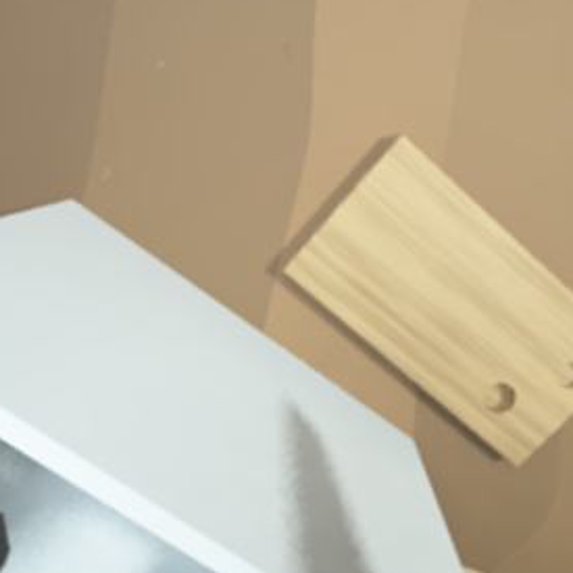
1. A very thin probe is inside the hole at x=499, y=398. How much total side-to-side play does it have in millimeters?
12
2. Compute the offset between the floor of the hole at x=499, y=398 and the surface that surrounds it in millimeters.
5
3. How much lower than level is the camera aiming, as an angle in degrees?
76
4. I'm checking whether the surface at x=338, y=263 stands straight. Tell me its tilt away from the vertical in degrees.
90
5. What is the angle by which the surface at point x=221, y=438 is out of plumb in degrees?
0
